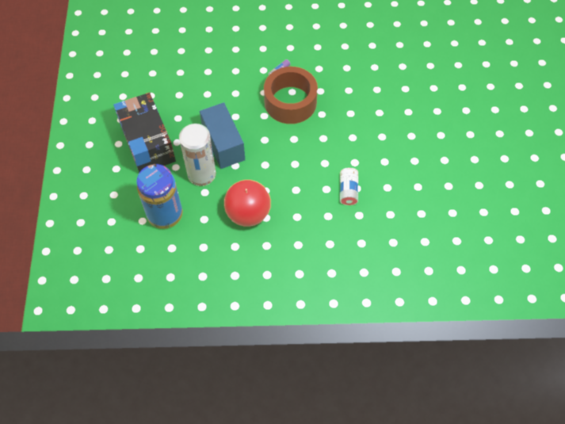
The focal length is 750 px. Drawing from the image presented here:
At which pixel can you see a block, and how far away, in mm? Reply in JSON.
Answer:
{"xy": [223, 135], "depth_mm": 1384}

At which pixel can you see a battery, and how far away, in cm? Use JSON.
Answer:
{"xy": [349, 186], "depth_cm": 136.4}

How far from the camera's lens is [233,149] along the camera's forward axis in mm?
1381

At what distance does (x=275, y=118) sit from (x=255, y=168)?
11.7cm

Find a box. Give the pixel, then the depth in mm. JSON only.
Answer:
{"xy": [145, 131], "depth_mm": 1380}

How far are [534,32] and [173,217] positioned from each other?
849 millimetres

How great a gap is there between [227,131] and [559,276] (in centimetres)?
64.3

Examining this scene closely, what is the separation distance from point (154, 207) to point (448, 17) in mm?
766

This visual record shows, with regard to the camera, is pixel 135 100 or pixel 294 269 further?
pixel 135 100

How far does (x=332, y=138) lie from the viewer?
1453mm

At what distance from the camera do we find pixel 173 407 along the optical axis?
38.13 inches

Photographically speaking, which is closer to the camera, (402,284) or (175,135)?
(402,284)

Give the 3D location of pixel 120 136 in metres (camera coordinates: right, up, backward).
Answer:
(-0.316, 0.147, -1.458)

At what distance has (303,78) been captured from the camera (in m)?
1.472

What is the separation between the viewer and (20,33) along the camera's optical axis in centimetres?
270.7

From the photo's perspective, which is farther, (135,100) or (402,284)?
(135,100)

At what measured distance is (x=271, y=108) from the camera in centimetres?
145.0

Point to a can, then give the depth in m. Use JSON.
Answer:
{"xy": [197, 154], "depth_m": 1.304}

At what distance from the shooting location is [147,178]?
1.265m

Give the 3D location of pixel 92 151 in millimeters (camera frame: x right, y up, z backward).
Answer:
(-367, 116, -1442)

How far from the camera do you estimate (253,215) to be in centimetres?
131.0
